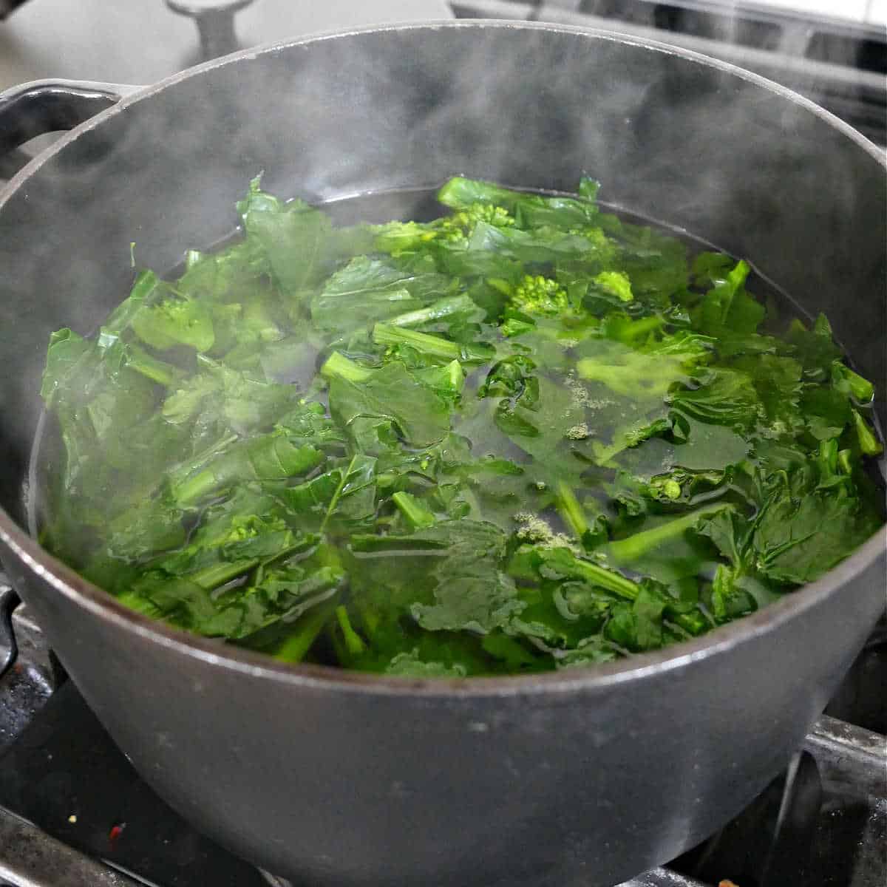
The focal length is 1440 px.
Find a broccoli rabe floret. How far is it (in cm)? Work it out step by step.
Location: (176, 324)
Opposite edges: (132, 322), (212, 327)
Apparent size = sqrt((212 - 132)^2 + (327 - 322)^2) = 80 px
Real size: about 2.6 cm
Depth = focal length * real size / apparent size = 1440 * 2.6 / 80 = 46.8 cm
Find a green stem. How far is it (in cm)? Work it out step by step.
Location: (657, 535)
Opposite edges: (611, 556), (728, 505)
Apparent size = sqrt((728 - 611)^2 + (556 - 505)^2) = 128 px
Real size: about 3.6 cm
Depth = focal length * real size / apparent size = 1440 * 3.6 / 128 = 40.5 cm
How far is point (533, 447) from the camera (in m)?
0.426
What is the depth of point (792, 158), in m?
0.473
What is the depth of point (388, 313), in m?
0.470
